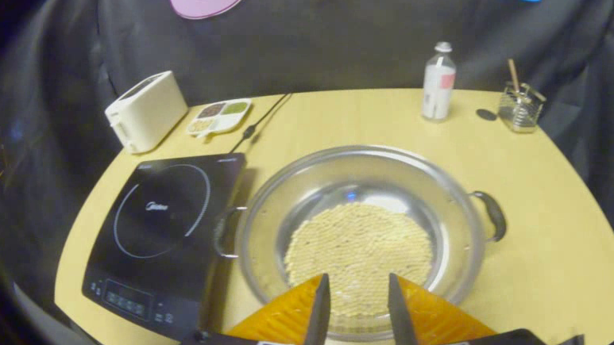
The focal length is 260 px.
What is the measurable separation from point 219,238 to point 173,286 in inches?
3.99

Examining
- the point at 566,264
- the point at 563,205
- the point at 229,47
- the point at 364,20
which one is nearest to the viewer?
the point at 566,264

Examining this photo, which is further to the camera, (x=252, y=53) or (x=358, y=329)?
(x=252, y=53)

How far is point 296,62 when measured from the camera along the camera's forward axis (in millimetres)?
615

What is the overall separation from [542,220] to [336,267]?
13.27 inches

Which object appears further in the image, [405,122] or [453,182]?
[405,122]

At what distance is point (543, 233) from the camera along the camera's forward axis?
252 mm

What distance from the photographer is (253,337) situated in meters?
0.080

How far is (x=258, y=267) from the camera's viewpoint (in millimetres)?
265

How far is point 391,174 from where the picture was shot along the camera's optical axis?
1.117ft

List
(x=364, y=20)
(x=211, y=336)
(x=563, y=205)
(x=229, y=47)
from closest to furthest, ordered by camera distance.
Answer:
(x=211, y=336) → (x=563, y=205) → (x=364, y=20) → (x=229, y=47)

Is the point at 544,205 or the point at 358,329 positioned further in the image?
the point at 544,205

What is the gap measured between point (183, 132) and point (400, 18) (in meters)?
0.643

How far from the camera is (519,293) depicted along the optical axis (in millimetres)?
205

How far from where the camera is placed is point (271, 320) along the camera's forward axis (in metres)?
0.095

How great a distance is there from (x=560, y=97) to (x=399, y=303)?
923mm

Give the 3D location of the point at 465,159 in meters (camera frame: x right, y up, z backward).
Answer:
(0.290, 0.029, -0.403)

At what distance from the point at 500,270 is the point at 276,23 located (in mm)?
723

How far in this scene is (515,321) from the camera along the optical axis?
179mm

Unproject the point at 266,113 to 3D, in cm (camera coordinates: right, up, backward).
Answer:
(-10.8, 17.1, -63.5)

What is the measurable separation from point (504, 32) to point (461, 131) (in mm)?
363

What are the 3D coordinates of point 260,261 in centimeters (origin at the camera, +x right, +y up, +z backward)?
(-5.7, -11.5, -27.7)

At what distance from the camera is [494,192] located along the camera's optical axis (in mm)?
334
